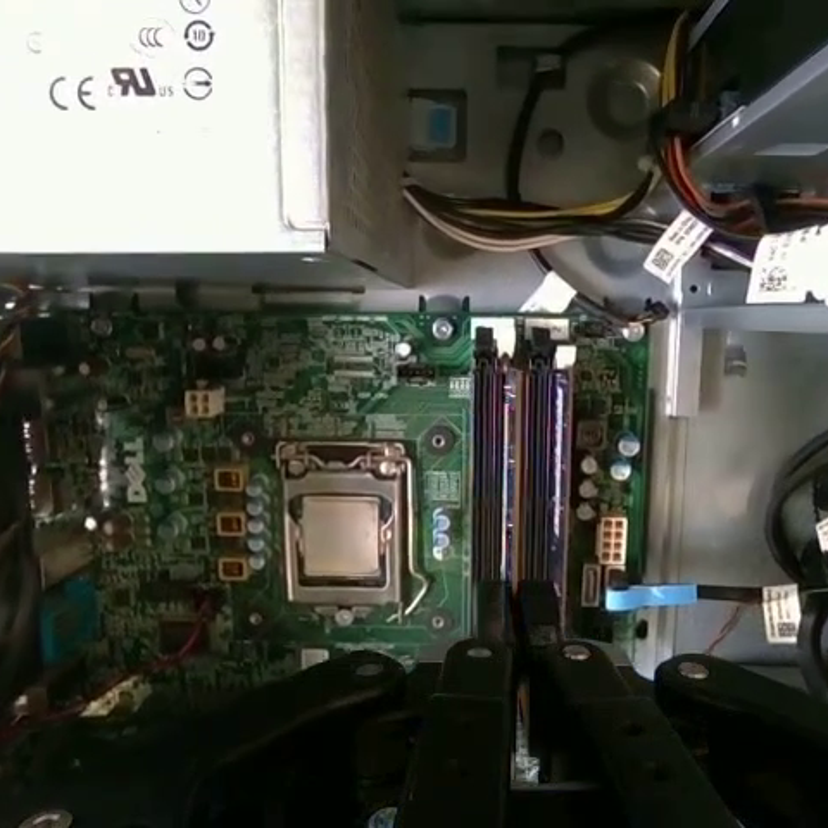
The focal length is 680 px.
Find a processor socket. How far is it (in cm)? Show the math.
Position in the image: (347, 495)
Edges: (344, 442), (357, 605)
Size in the image = sqrt((357 - 344)**2 + (605 - 442)**2) = 164 px
Actual size ~ 6.6 cm
Depth = focal length * actual size / size in the image = 680 * 6.6 / 164 = 27.4 cm
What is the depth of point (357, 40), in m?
0.145
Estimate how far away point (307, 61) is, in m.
0.112
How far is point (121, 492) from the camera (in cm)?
27.3
